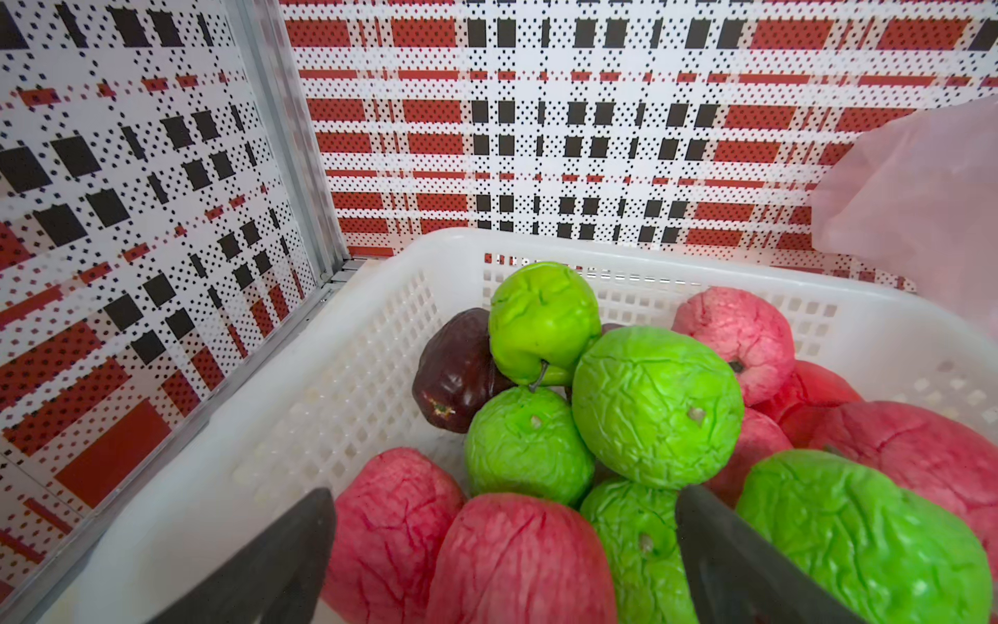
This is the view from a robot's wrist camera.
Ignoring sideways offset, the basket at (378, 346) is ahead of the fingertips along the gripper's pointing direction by 12.6 centimetres.
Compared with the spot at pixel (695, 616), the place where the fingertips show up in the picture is higher.
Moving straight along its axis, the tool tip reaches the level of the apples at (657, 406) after 4.5 centimetres.
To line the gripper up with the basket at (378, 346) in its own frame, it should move 7.8 centimetres to the left and 3.3 centimetres down.
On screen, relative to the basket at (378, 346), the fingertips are lower.
